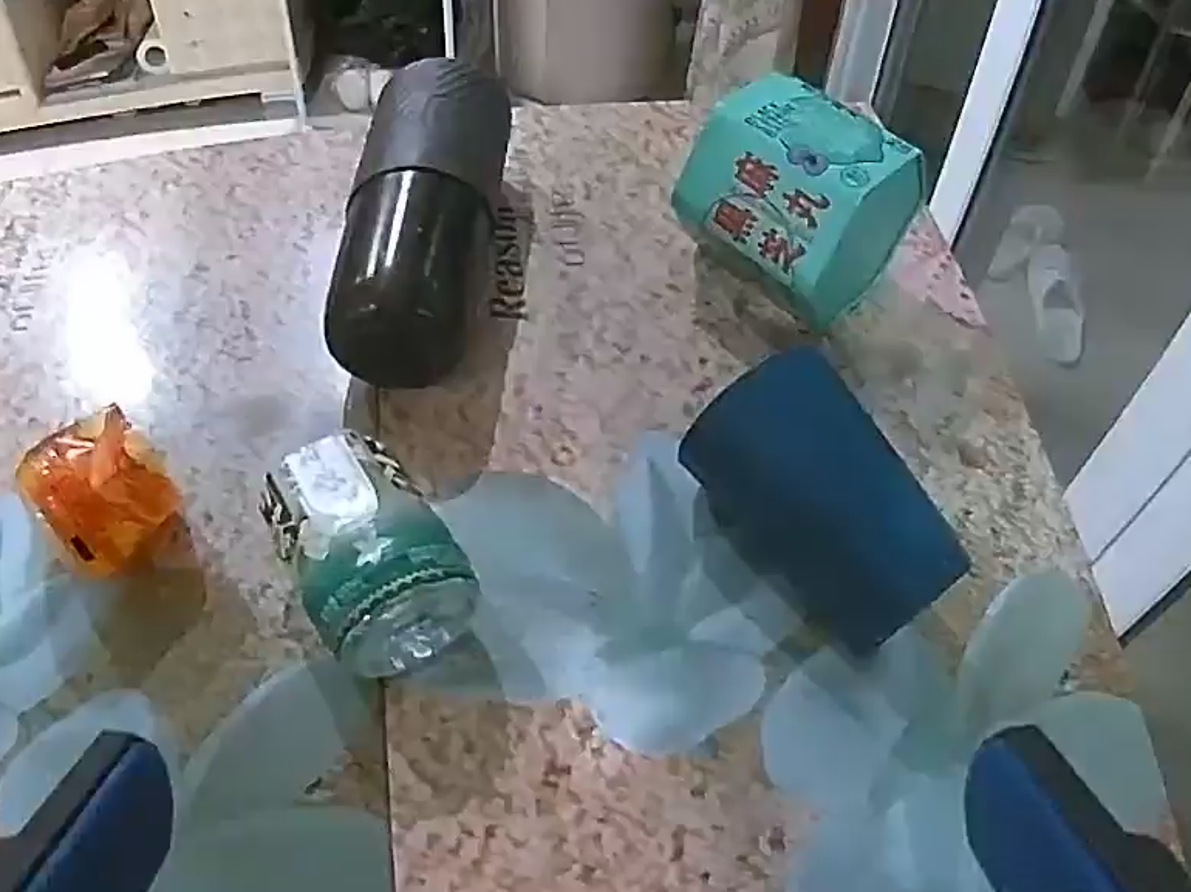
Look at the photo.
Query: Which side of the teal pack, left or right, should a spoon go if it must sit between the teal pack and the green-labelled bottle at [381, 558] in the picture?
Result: Left.
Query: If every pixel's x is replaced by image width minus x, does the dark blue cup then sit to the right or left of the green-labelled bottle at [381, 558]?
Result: Left.
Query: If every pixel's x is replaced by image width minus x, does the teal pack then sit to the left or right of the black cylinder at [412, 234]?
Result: Left.
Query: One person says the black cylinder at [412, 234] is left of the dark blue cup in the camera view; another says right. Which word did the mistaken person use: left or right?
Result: Right.
